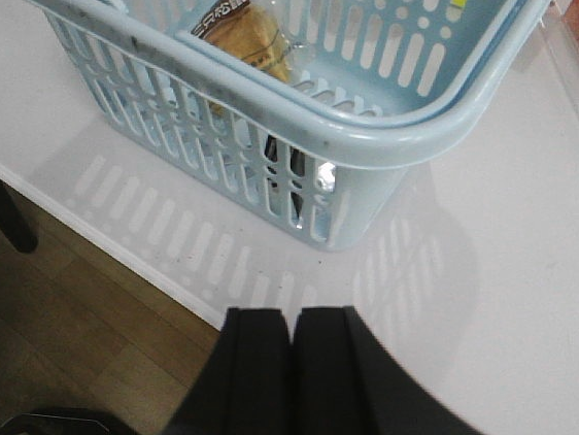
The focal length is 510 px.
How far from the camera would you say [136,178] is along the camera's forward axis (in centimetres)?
42.4

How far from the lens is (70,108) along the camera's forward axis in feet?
1.503

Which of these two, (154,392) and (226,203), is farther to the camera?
(154,392)

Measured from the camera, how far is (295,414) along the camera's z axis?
83 millimetres

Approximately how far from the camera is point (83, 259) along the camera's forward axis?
4.009ft

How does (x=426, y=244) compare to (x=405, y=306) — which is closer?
(x=405, y=306)

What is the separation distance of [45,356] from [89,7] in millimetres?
1045

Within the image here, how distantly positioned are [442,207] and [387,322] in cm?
11.1

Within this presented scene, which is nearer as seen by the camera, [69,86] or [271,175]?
[271,175]

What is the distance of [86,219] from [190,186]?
0.282 ft

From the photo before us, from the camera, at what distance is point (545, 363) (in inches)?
14.17

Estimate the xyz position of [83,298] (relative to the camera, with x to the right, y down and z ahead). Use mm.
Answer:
(-476, 187, 1178)

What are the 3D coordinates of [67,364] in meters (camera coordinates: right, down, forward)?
(-0.481, 0.318, 1.107)

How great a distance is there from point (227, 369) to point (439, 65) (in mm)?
373

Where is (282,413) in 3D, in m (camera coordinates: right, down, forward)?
(-0.001, 0.030, 0.079)

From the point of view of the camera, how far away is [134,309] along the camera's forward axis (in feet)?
3.833

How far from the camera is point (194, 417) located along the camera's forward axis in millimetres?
79

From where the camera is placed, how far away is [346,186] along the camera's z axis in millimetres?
286

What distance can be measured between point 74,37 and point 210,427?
0.323 m

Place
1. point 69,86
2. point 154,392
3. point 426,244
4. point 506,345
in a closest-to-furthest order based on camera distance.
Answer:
point 506,345 → point 426,244 → point 69,86 → point 154,392

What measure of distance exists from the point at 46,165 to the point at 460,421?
0.427m

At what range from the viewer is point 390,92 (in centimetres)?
45.5

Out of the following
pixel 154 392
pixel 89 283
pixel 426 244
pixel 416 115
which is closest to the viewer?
pixel 416 115
